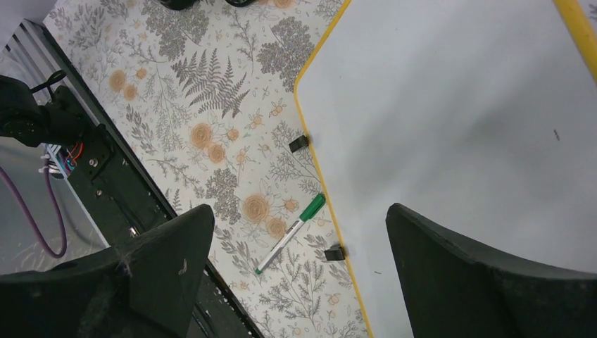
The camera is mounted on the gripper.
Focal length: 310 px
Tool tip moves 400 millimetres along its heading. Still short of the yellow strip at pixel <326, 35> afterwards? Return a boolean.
False

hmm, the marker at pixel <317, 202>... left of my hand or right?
Right

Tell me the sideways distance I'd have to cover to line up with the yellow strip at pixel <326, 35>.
2.6 centimetres right

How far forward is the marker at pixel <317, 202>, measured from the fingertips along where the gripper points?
14.5 centimetres

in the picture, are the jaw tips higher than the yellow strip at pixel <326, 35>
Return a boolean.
False

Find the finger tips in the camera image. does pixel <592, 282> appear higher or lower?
Lower

